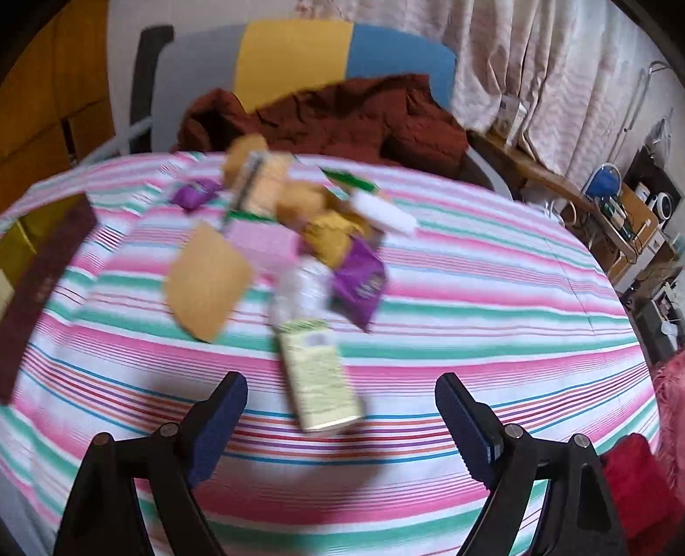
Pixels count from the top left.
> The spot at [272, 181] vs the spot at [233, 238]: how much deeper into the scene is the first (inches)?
Approximately 1.5in.
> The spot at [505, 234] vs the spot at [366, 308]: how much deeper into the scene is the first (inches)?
Approximately 6.3in.
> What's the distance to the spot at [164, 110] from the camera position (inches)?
28.3in.
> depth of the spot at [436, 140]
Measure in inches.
Roughly 27.0in.
